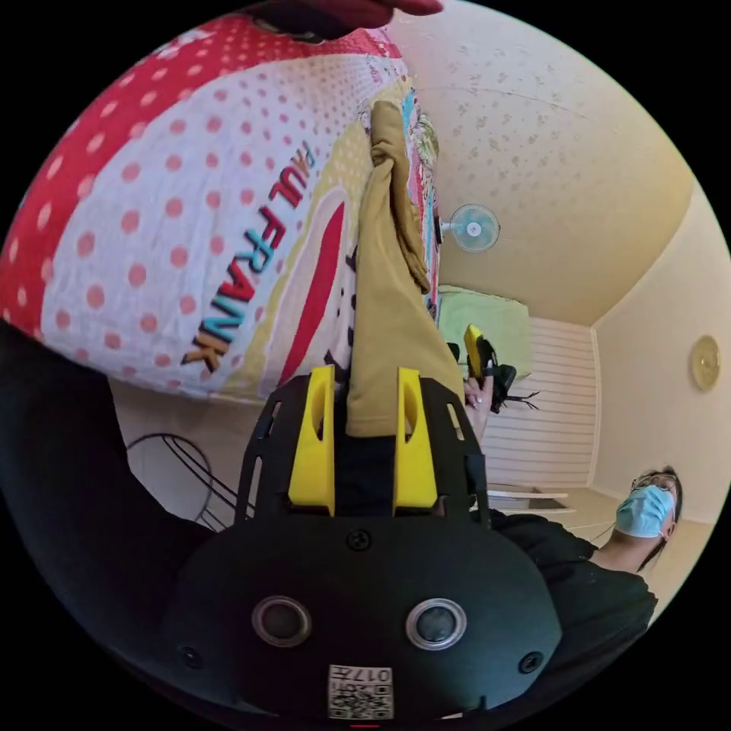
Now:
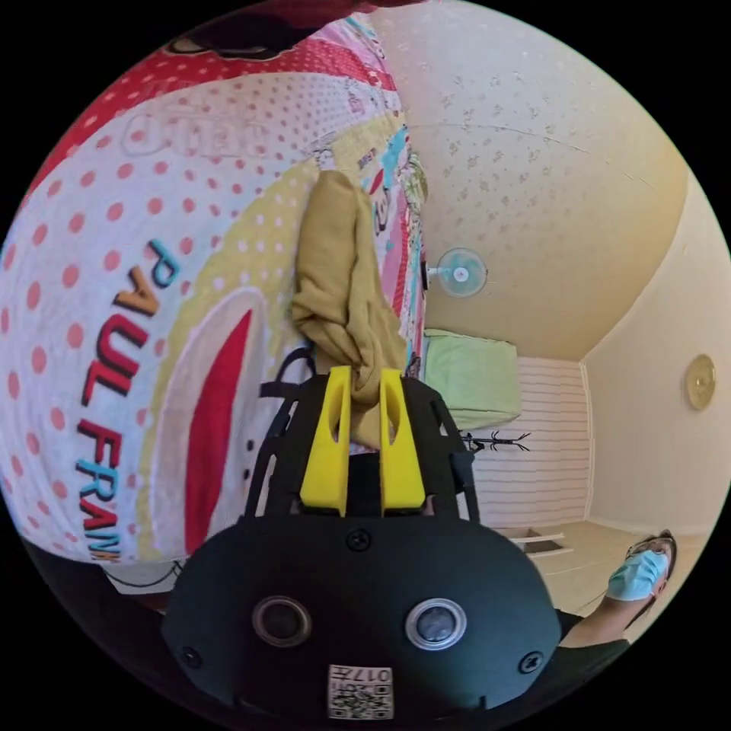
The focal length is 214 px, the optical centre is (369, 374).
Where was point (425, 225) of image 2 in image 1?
[437, 181]
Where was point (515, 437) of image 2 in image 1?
[525, 395]
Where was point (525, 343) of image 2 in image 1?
[536, 304]
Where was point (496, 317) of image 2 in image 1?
[508, 275]
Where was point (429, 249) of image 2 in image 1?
[442, 204]
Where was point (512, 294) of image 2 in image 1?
[524, 252]
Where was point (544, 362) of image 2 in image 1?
[555, 324]
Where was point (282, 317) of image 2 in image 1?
[353, 214]
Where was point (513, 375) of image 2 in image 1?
[524, 334]
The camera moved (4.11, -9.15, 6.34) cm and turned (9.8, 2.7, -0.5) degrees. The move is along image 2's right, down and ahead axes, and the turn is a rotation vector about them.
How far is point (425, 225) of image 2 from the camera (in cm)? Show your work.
Match in image 1: (437, 181)
Lens distortion: too large to triangulate
Depth ~ 127.3 cm
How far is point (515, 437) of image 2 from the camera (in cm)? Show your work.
Match in image 1: (525, 395)
Lens distortion: too large to triangulate
Depth ~ 207.0 cm
